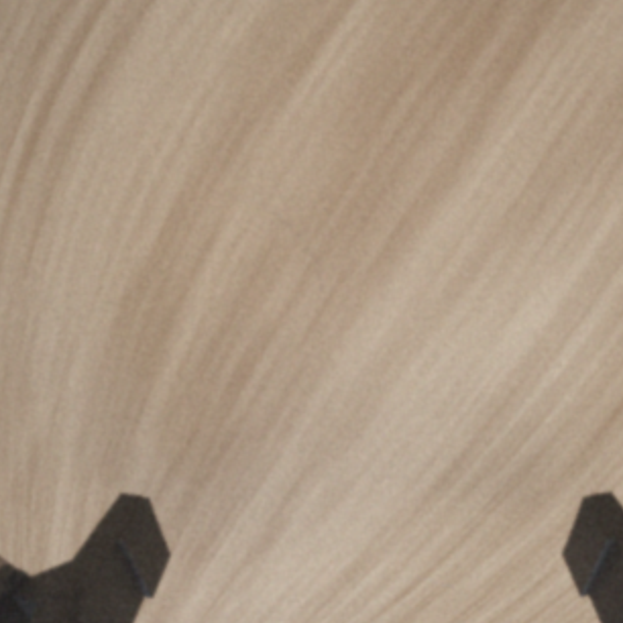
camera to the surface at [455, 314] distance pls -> Somewhere near 3.8in.
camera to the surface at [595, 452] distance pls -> Somewhere near 4.1in.
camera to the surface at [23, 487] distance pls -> Somewhere near 5.1in.
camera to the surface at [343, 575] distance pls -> Somewhere near 4.9in.
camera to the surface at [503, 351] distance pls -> Somewhere near 3.9in.
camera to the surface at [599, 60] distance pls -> Somewhere near 2.9in.
